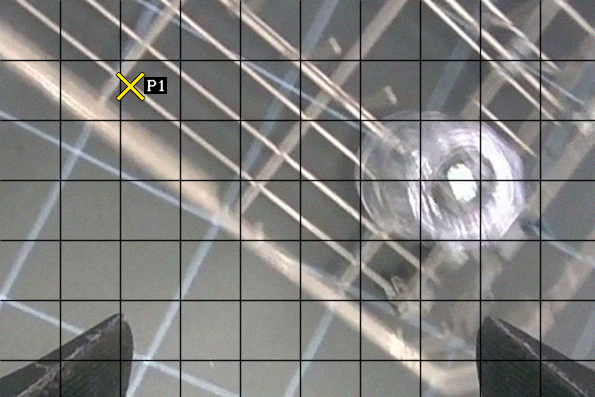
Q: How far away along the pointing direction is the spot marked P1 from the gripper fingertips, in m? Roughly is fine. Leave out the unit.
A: 0.27
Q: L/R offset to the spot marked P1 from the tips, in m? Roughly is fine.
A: left 0.12
